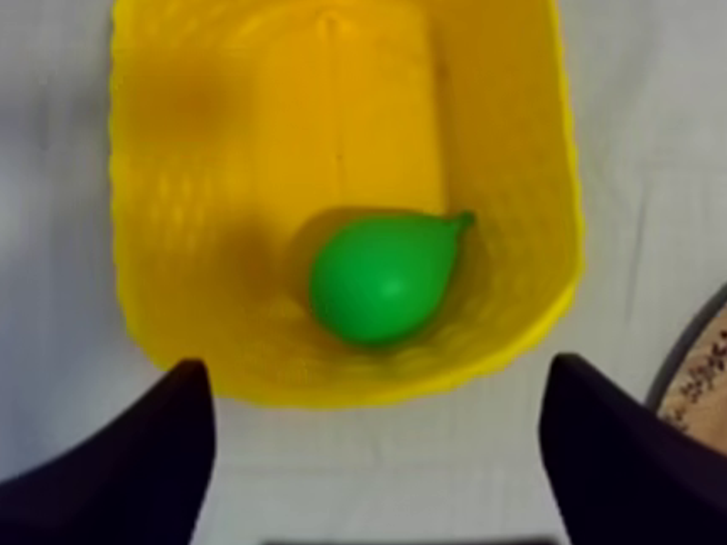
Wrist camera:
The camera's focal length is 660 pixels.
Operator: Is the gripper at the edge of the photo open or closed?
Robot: It is open.
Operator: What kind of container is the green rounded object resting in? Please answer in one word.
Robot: Basket
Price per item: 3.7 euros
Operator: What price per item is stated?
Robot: 3.7 euros
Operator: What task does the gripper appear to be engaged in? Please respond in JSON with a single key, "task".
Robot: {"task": "picking up a green pear-shaped object from a yellow basket, or placing it there"}
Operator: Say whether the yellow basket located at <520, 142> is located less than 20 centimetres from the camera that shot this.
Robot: no
